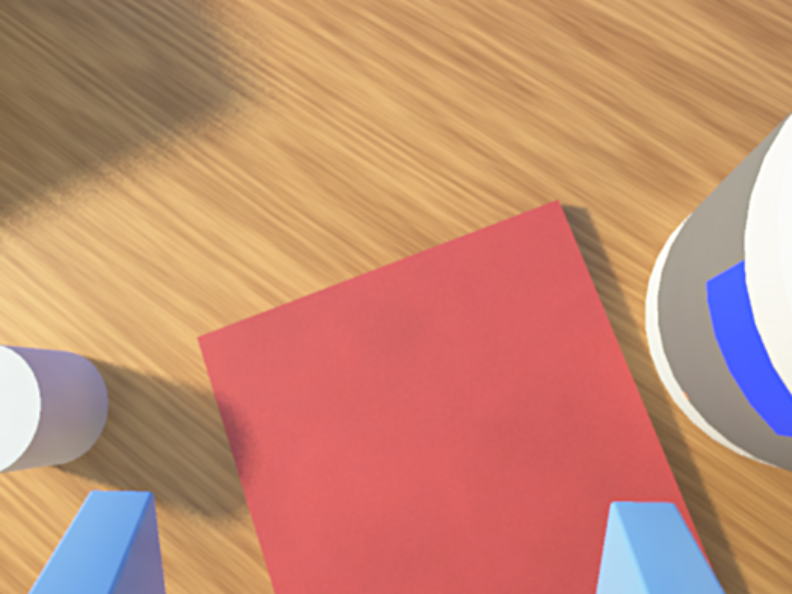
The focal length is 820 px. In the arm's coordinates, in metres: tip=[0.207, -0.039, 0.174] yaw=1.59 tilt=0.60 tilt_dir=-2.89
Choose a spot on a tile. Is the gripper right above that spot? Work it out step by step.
Tile: pixel (440, 433)
Spot straight below the gripper: (440, 483)
Offset right in the picture ≈ 0.000 m
Offset up in the picture ≈ 0.011 m
Picture right, in the arm's axes = (cos(yaw), sin(yaw)) = (cos(1.59), sin(1.59)) = (-0.019, 1.000)
Picture up, in the arm's axes = (-sin(yaw), cos(yaw)) = (-1.000, -0.019)
Move = offset right · picture right + offset up · picture up = 0.000 · (-0.019, 1.000) + 0.011 · (-1.000, -0.019) = (-0.011, 0.000) m
Target = tip + move = (0.207, -0.039) + (-0.011, 0.000) = (0.196, -0.039) m
Distance to move = √((-0.011)² + 0.000²) = 0.011 m
Lined up (within 0.02 m)? 0.011 < 0.02, so yes
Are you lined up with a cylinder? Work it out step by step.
Cylinder: pixel (11, 408)
Spot straight below the gripper: (440, 483)
Offset right in the picture ≈ -0.089 m
Offset up in the picture ≈ 0.015 m
Picture right, in the arm's axes = (cos(yaw), sin(yaw)) = (cos(1.59), sin(1.59)) = (-0.019, 1.000)
Picture up, in the arm's axes = (-sin(yaw), cos(yaw)) = (-1.000, -0.019)
Move = offset right · picture right + offset up · picture up = -0.089 · (-0.019, 1.000) + 0.015 · (-1.000, -0.019) = (-0.013, -0.089) m
Target = tip + move = (0.207, -0.039) + (-0.013, -0.089) = (0.194, -0.128) m
Distance to move = √((-0.013)² + (-0.089)²) = 0.090 m
Lined up (within 0.02 m)? 0.090 ≥ 0.02, so no
